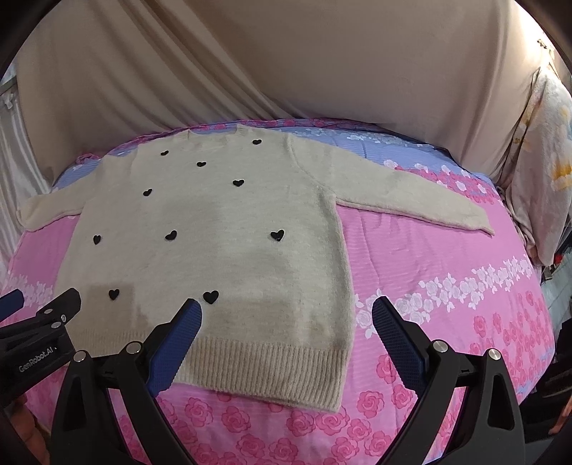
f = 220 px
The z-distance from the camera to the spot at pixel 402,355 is 7.5 centimetres.
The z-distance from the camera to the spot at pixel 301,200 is 35.8 centimetres.
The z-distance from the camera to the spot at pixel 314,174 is 40.2 centimetres.
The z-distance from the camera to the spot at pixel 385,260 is 30.9 centimetres.
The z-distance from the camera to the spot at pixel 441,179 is 45.3 centimetres.
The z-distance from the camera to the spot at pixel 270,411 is 18.7 centimetres.
